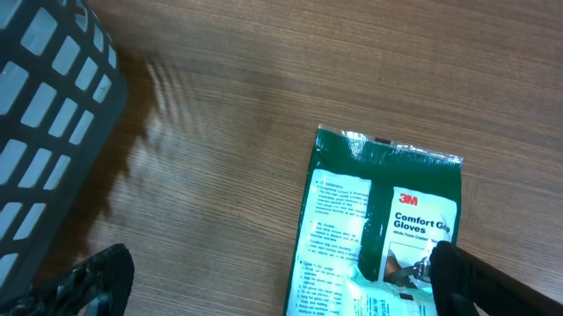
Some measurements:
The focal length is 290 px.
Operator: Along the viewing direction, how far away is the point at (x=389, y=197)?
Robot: About 0.245 m.
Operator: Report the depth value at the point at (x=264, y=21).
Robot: About 0.300 m.
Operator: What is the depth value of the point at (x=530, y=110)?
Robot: About 0.284 m.
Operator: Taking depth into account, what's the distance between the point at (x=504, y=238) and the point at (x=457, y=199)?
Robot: About 0.058 m.
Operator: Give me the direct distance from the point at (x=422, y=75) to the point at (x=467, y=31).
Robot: About 0.076 m.
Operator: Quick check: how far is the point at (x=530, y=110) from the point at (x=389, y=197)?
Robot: About 0.182 m.
